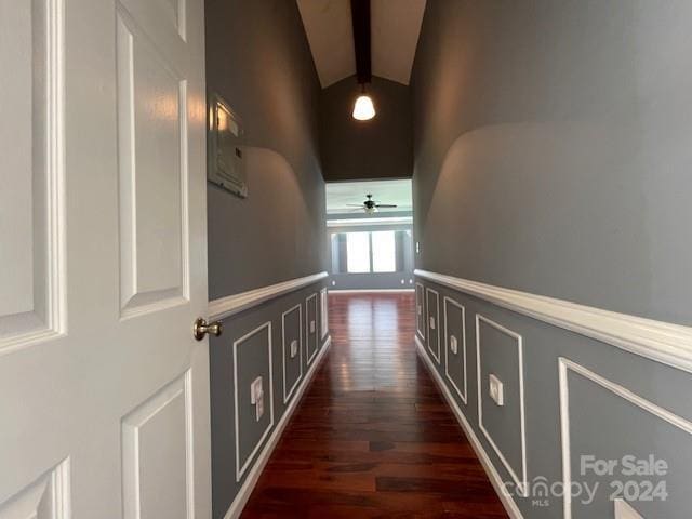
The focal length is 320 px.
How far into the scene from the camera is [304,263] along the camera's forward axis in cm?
281

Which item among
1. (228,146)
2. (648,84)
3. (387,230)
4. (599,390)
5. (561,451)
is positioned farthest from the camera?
(387,230)

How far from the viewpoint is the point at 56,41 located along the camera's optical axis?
0.48m

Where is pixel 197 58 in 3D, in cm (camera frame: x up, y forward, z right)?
(58, 93, -43)

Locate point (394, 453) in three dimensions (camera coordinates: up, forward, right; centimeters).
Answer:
(-108, 180, 27)

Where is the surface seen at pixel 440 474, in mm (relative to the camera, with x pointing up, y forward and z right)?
(-1080, 1627, 476)

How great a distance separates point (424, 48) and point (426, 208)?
1411 mm

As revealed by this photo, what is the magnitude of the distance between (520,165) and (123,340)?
1314 mm

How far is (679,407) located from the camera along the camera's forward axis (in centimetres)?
61

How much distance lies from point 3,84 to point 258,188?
52.0 inches

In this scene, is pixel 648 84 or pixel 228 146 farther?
pixel 228 146

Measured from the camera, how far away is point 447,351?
7.83ft

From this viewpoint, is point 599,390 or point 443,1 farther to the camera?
point 443,1

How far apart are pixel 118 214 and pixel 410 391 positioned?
247 centimetres

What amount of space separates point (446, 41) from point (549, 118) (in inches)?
61.8

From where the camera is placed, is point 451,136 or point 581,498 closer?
point 581,498

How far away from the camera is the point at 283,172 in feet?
7.33

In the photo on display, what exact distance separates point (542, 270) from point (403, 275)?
29.7 feet

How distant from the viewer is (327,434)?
2.01 m

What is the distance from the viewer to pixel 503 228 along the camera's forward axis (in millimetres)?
1367

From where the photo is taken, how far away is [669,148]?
0.62m

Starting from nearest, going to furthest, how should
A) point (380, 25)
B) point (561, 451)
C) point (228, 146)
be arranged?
1. point (561, 451)
2. point (228, 146)
3. point (380, 25)

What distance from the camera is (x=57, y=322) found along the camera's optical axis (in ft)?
1.56
